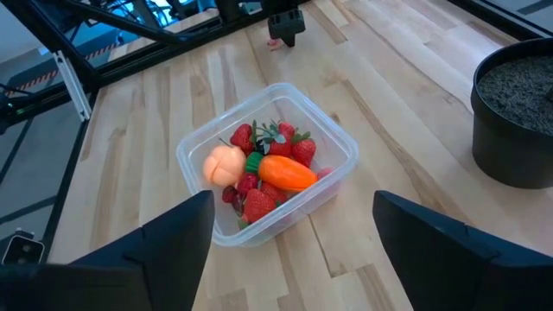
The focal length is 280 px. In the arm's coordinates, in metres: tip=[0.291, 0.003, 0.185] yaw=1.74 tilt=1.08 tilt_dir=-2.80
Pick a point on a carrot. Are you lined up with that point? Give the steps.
Carrot: pixel (279, 171)
Spot straight below the gripper: (351, 308)
Gap right in the image ≈ -0.055 m
Gap up in the image ≈ 0.136 m
Image right, in the arm's axes = (cos(yaw), sin(yaw)) = (cos(1.74), sin(1.74)) = (-0.168, 0.986)
Image up, in the arm's axes = (-sin(yaw), cos(yaw)) = (-0.986, -0.168)
Move = gap right × image right + gap up × image up = -0.055 × (-0.168, 0.986) + 0.136 × (-0.986, -0.168) = (-0.125, -0.077) m
New position = tip + move = (0.291, 0.003) + (-0.125, -0.077) = (0.166, -0.074) m
Distance to move = √((-0.125)² + (-0.077)²) = 0.147 m
Lined up (within 0.02 m)? 0.147 ≥ 0.02, so no
